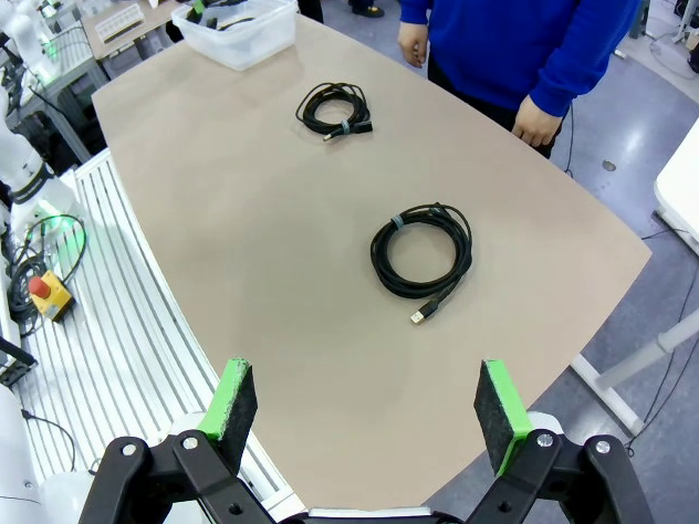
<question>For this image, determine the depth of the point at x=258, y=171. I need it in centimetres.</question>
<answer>Roughly 63.5 cm.</answer>
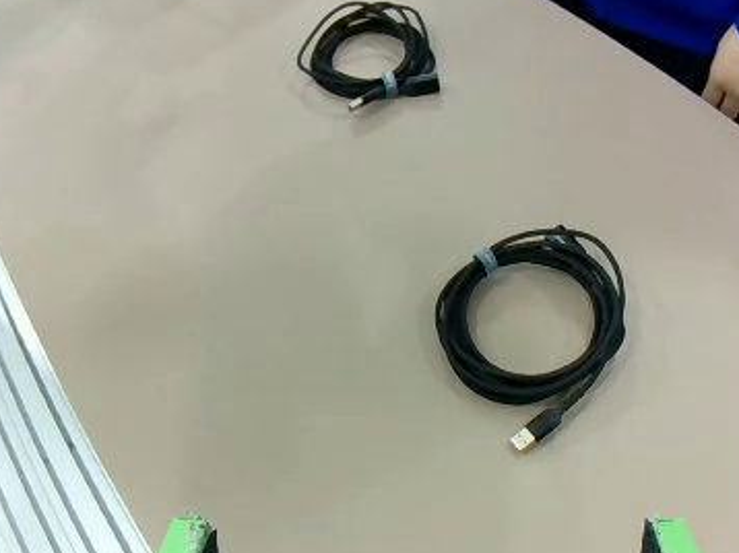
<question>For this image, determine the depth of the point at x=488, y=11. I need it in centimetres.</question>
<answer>Roughly 74.7 cm.</answer>
